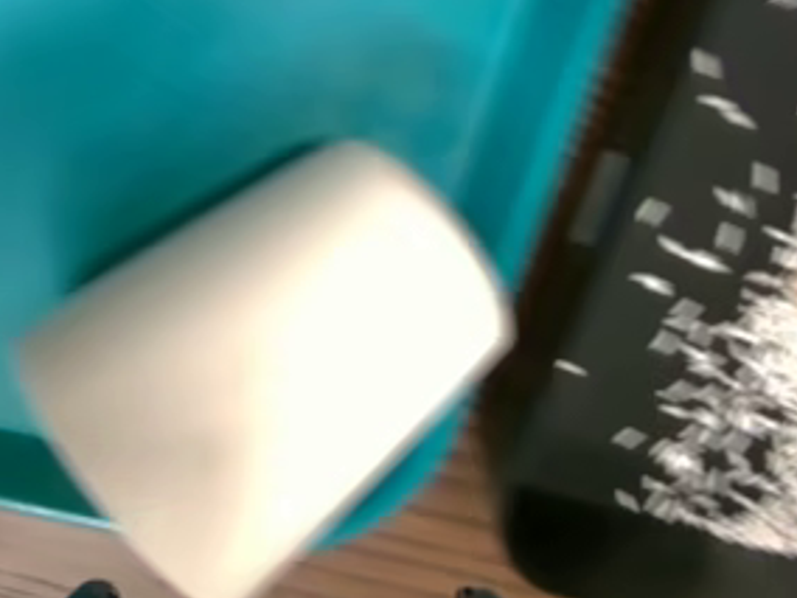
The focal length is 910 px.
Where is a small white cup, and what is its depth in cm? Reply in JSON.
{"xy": [248, 369], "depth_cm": 16.9}
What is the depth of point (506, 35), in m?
0.216
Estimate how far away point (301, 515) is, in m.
0.178
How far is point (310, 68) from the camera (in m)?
0.215
